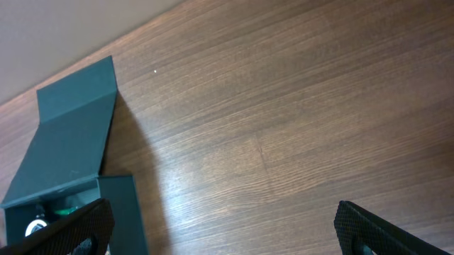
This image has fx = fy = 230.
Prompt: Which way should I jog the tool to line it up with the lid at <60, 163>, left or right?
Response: left

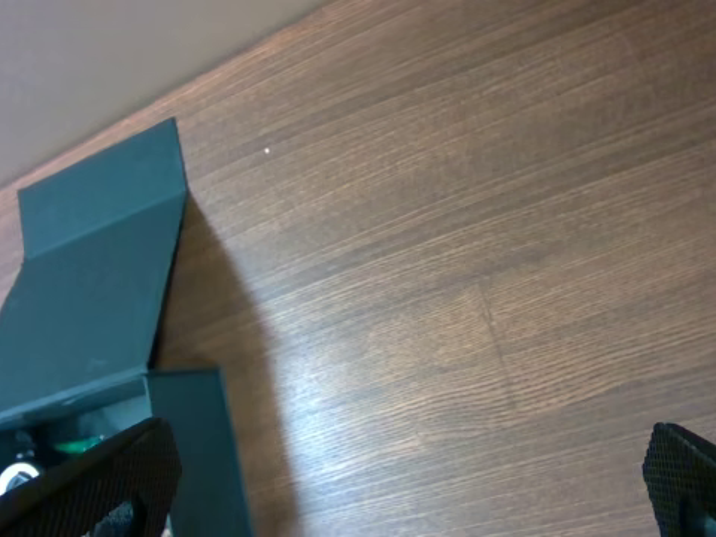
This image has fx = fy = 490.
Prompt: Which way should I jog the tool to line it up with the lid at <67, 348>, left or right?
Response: left

